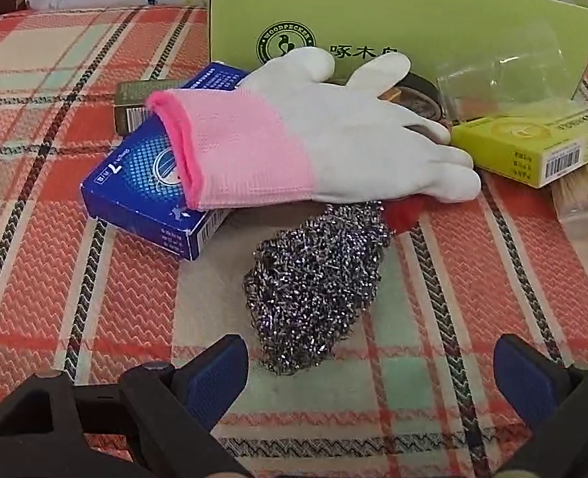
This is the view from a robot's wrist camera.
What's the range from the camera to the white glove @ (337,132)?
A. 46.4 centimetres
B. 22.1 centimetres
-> B
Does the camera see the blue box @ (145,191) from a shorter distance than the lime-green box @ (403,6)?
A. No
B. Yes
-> B
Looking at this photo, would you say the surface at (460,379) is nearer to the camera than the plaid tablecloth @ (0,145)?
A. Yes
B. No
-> A
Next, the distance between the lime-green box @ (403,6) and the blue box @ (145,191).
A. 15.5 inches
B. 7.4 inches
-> B
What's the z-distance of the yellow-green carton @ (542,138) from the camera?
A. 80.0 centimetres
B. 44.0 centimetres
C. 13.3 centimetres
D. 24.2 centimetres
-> D
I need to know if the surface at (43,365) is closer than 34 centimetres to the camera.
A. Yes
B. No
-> A
